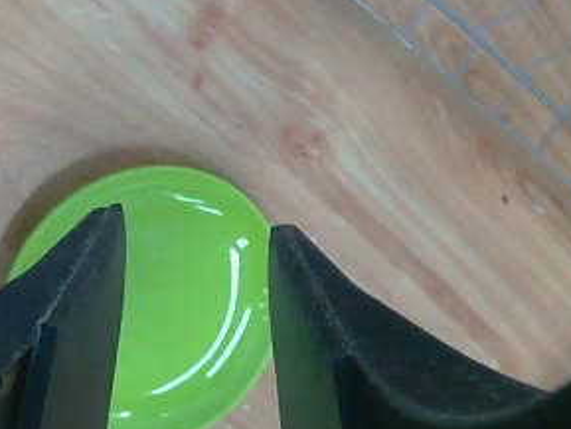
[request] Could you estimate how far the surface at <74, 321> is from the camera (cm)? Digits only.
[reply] 9.3
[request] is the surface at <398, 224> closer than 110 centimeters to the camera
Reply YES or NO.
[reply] YES.
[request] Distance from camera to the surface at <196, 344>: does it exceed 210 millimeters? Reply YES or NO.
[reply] YES.
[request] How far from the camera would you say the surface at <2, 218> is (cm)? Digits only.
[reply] 35.9
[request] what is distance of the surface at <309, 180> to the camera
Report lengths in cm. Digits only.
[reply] 43.7
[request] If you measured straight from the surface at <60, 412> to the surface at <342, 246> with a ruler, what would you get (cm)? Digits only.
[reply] 37.8
